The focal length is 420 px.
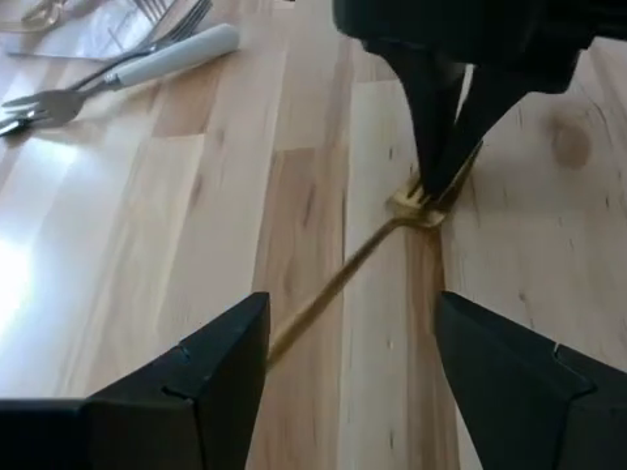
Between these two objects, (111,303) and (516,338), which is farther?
(111,303)

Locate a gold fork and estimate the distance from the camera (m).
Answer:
[358, 265], 0.194 m

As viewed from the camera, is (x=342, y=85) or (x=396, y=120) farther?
(x=342, y=85)

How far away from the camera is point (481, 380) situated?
82 mm

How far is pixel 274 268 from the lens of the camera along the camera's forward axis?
20.2 centimetres

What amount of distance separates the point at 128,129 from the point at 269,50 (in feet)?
0.351

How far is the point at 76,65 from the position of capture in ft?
1.064

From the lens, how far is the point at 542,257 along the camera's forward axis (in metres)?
0.178

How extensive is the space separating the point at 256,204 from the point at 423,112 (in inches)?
3.82

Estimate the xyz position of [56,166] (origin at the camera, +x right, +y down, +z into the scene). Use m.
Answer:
(-0.164, -0.044, 0.270)

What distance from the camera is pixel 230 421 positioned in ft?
0.237

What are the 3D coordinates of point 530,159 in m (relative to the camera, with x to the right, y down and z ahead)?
(0.105, -0.036, 0.203)

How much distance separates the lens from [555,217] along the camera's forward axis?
0.186m

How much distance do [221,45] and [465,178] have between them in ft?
0.622

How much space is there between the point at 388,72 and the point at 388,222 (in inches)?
4.14

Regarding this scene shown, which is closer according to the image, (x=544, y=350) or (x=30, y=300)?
(x=544, y=350)

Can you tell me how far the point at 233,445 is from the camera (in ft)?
0.245

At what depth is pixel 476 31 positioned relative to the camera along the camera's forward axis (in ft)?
0.394
